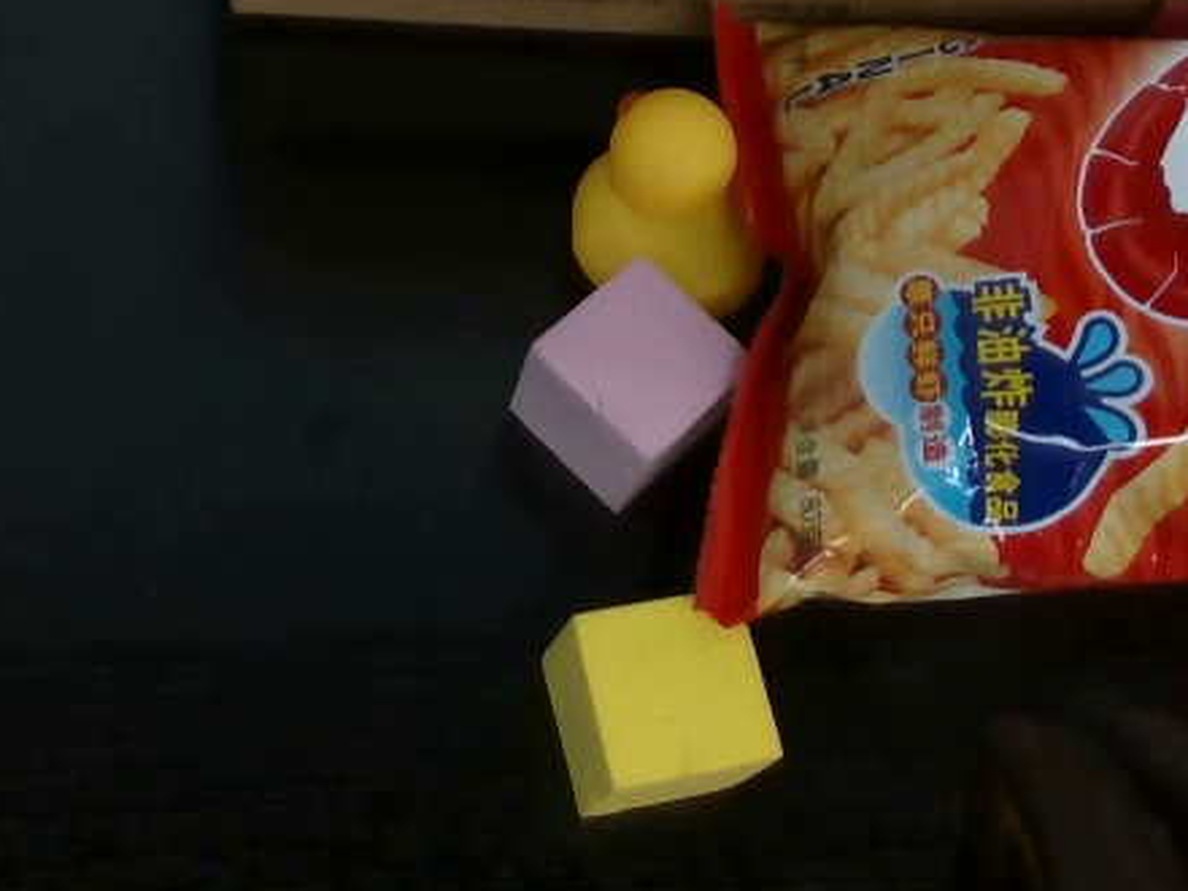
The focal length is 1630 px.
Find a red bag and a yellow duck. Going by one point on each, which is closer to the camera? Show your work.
Red bag: pixel (1030, 376), depth ≈ 31.2 cm
Yellow duck: pixel (670, 184), depth ≈ 36.6 cm
Depths: 31.2 < 36.6
Answer: red bag
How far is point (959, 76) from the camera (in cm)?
34.9
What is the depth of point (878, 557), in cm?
31.3
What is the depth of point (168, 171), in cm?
39.3
